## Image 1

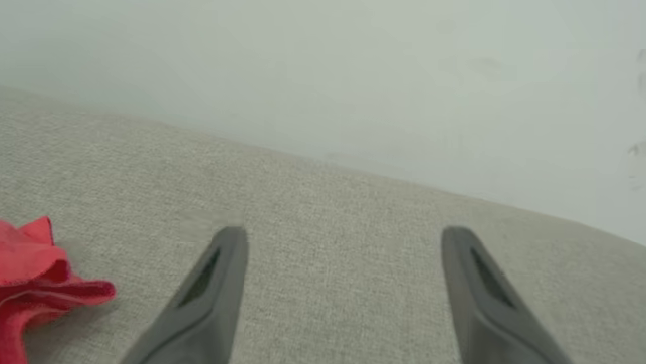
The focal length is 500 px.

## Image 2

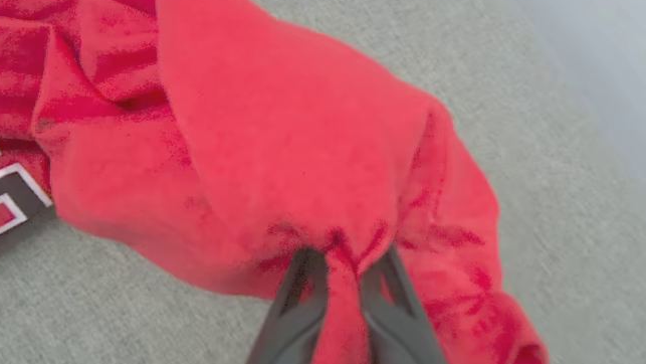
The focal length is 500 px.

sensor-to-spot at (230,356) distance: 7.4 inches
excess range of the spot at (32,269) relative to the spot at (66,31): 1.2 inches
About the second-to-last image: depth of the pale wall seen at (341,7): 21.4 inches
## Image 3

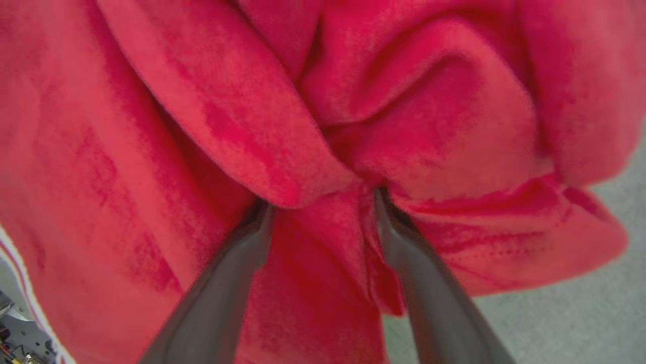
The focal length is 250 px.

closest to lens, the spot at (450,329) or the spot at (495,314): the spot at (450,329)
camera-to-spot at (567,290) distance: 4.4 inches
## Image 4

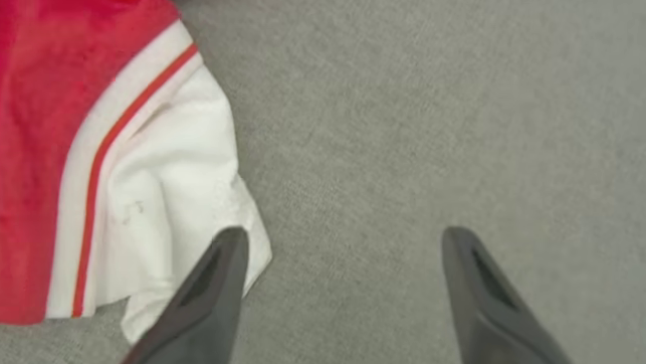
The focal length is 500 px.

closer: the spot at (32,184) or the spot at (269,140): the spot at (32,184)
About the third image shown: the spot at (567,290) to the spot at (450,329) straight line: 4.0 inches
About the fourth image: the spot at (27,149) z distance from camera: 7.5 inches
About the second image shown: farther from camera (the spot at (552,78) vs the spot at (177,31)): the spot at (552,78)
